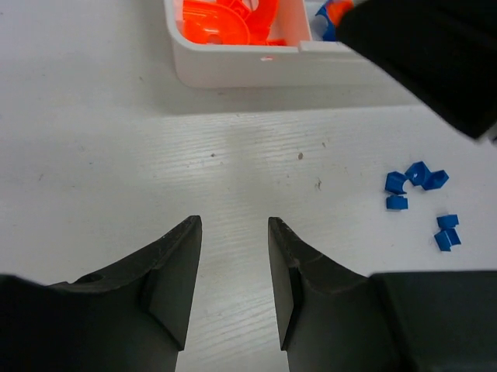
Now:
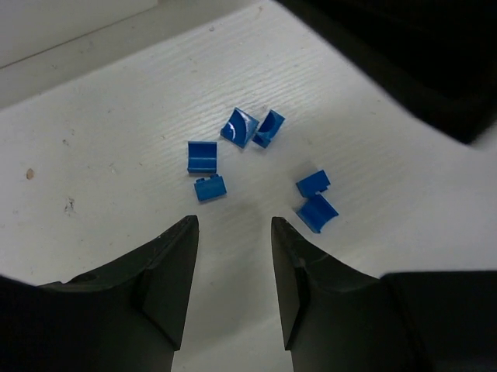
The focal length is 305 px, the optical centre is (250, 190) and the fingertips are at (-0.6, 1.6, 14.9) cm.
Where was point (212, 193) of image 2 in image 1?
[395, 207]
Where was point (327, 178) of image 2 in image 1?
[457, 220]
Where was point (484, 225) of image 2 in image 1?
out of view
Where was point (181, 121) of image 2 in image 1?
[386, 156]
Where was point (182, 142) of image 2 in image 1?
[384, 169]
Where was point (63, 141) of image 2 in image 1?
[322, 143]
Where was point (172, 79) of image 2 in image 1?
[386, 130]
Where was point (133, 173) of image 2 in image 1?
[355, 178]
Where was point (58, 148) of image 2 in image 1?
[319, 146]
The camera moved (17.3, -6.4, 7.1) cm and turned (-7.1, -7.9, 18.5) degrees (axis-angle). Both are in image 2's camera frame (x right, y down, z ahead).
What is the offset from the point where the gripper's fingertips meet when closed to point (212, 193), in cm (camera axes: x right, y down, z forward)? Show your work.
Same point in image 1: (395, 207)
Lens distortion: small
With the camera's turn undone = (395, 207) rotated by (7.1, 7.9, -18.5) degrees = (443, 111)
Parallax in x = 443 - 212 = 231 px
Pixels from centre = 443 - 250 = 193 px
Depth = (focal length * move right - pixels from centre * move ahead) / parallax = (305 * 17.3 - 193 * 7.1) / 231 = (5276.5 - 1370.3) / 231 = 3906.2 / 231 = 16.9 cm
Right of the camera = (x - centre x) * depth / focal length = (212 - 250) * 16.9 / 305 = -2.1 cm
Down from the camera = (y - centre y) * depth / focal length = (193 - 190) * 16.9 / 305 = 0.2 cm
From the fingertips = (right, down, depth) - fingertips = (-2.1, 0.2, 16.9) - (-0.6, 1.6, 14.9) = (-1.5, -1.4, 2.0) cm
Between the fingers? no
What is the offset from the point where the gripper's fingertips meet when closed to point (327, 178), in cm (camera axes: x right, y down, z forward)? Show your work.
Same point in image 1: (457, 220)
Lens distortion: small
With the camera's turn undone = (457, 220) rotated by (7.1, 7.9, -18.5) degrees = (519, 101)
Parallax in x = 519 - 327 = 192 px
Pixels from centre = 519 - 250 = 269 px
Depth = (focal length * move right - pixels from centre * move ahead) / parallax = (305 * 17.3 - 269 * 7.1) / 192 = (5276.5 - 1909.9) / 192 = 3366.6 / 192 = 17.5 cm
Right of the camera = (x - centre x) * depth / focal length = (327 - 250) * 17.5 / 305 = 4.4 cm
Down from the camera = (y - centre y) * depth / focal length = (178 - 190) * 17.5 / 305 = -0.7 cm
From the fingertips = (right, down, depth) - fingertips = (4.4, -0.7, 17.5) - (-0.6, 1.6, 14.9) = (5.0, -2.3, 2.6) cm
Between the fingers? no
